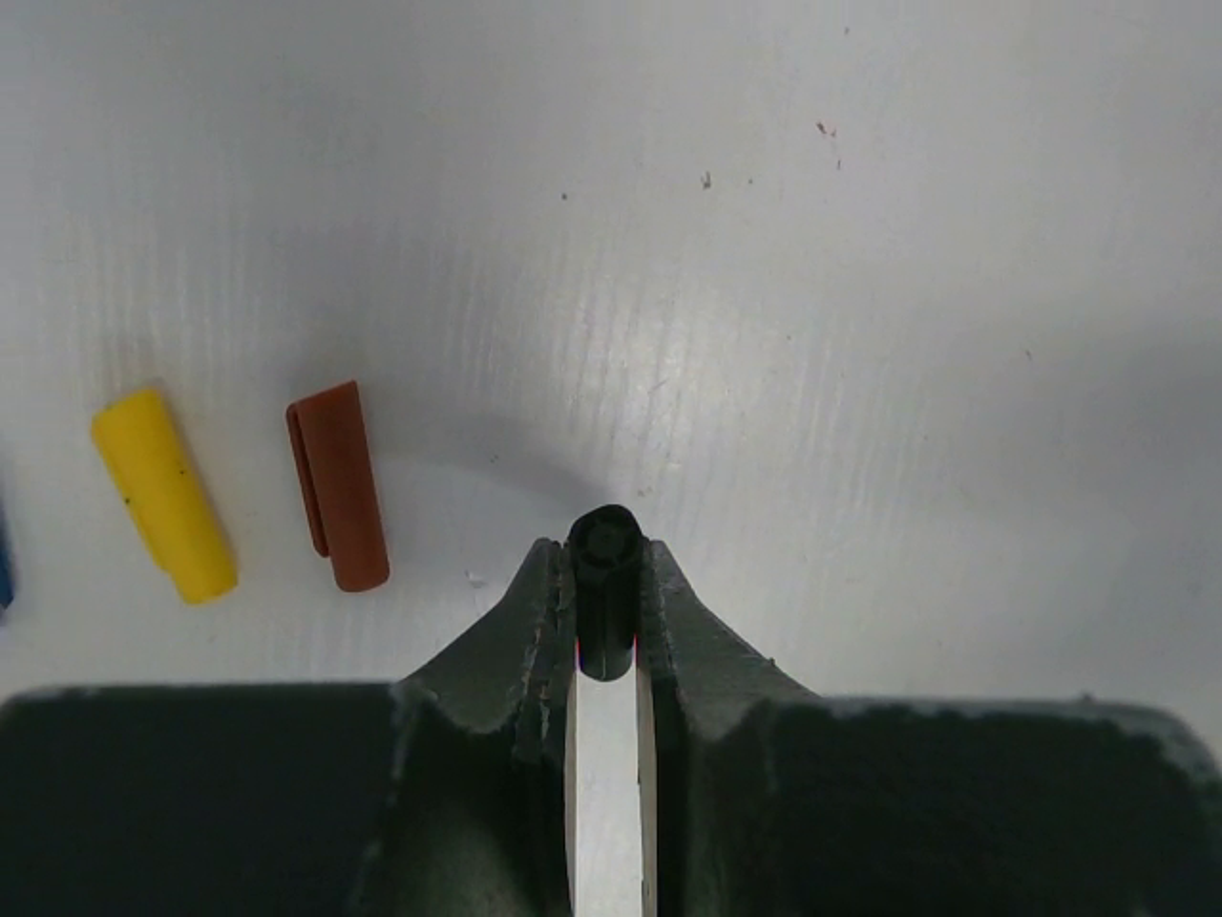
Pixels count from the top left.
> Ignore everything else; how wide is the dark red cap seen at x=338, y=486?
Just about 1.5cm.
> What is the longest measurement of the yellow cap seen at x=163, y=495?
Somewhere around 4.1cm.
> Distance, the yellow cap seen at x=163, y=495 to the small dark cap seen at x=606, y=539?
Somewhere around 8.4cm.
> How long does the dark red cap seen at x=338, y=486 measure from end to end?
Roughly 4.1cm.
